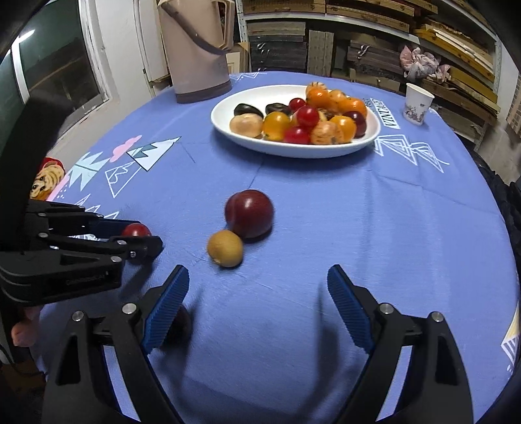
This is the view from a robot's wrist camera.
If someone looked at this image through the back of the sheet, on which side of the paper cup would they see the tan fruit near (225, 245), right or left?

right

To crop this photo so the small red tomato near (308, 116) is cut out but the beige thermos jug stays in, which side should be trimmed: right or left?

right

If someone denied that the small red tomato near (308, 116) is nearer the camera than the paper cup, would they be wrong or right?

wrong

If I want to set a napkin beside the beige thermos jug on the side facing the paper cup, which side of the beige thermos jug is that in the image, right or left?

right

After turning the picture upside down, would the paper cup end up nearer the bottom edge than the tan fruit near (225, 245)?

yes

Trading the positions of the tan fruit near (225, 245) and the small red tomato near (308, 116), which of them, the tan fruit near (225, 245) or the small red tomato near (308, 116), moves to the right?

the tan fruit

